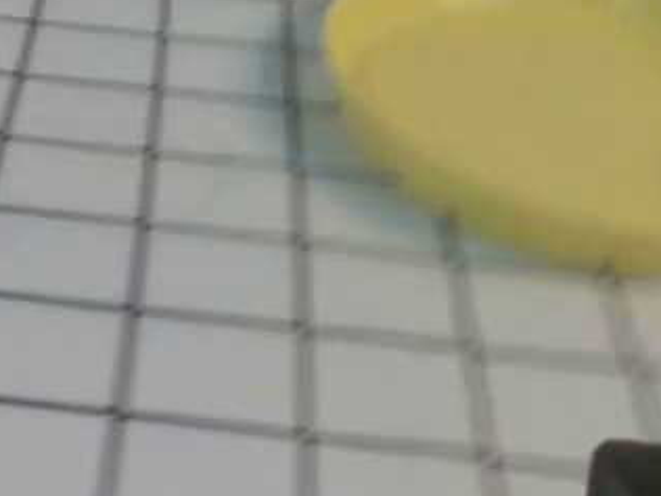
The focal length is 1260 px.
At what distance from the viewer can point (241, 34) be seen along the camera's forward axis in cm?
48.0

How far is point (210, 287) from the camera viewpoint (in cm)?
35.9

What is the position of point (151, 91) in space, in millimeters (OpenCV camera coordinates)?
(-62, -55, 438)

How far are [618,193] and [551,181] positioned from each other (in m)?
0.021

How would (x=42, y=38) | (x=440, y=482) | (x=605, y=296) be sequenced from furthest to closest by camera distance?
(x=42, y=38), (x=605, y=296), (x=440, y=482)

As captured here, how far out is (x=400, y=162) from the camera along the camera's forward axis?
0.404 m

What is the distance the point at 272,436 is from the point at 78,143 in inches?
5.40

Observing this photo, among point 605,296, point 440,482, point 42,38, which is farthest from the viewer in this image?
point 42,38

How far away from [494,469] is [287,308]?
0.074 m

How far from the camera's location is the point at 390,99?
18.28 inches

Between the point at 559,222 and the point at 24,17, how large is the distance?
217mm

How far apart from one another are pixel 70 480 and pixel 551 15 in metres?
0.319

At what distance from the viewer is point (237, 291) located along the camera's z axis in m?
0.360

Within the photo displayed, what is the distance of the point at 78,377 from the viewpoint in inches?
12.61

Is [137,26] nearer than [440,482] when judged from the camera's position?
No

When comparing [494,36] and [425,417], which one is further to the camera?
[494,36]

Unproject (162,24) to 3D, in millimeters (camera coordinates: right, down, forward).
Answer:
(-64, -85, 477)

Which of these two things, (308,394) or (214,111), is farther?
(214,111)

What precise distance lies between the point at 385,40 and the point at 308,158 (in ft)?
0.309

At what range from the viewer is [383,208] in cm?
40.4

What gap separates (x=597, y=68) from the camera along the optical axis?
0.503m

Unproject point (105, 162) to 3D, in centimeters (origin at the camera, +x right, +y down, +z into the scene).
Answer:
(-7.2, -2.8, 40.0)

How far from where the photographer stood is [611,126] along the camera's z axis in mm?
463
